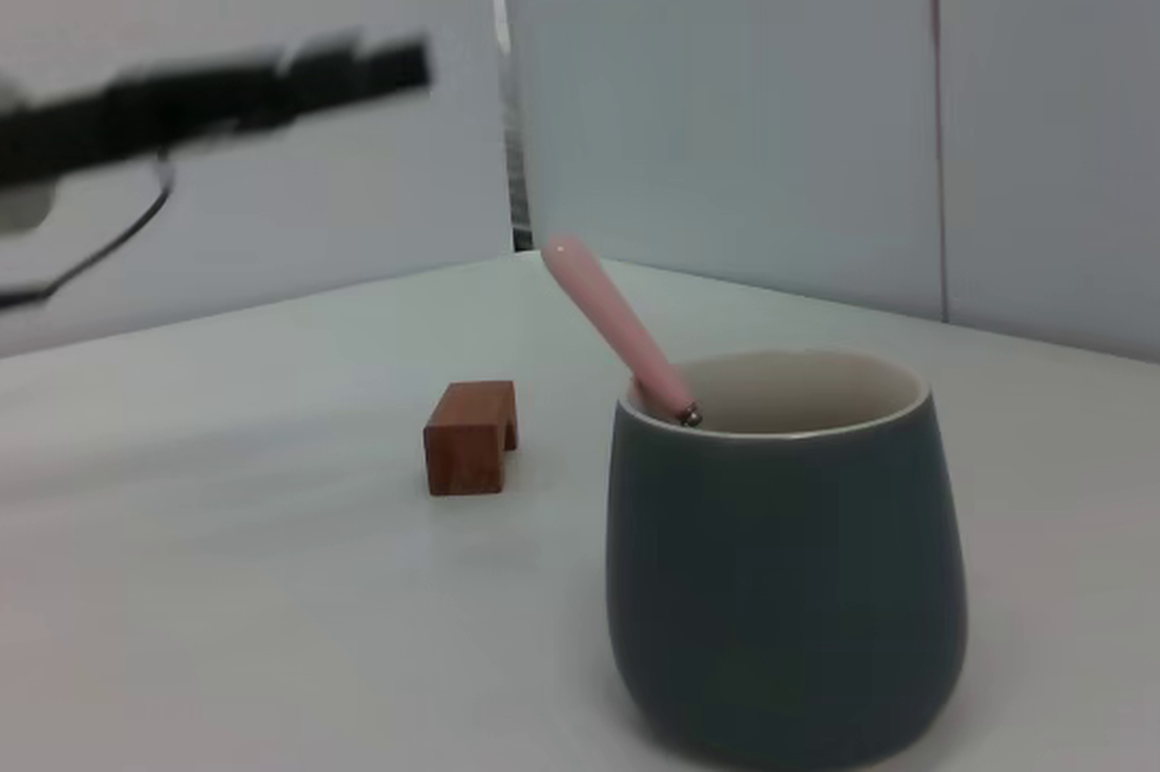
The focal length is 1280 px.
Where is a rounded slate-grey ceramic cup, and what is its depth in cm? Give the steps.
Location: (790, 596)
Edges: (607, 560), (960, 560)
Span in pixels = 960 − 607 = 353 px
True span ≈ 8.8 cm
Depth = focal length × true span / span in pixels = 1280 × 8.8 / 353 = 31.9 cm
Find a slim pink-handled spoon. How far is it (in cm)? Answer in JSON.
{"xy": [652, 366], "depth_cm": 34.5}
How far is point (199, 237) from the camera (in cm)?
90.4
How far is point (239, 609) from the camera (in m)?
0.44
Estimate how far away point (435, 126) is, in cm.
98.2
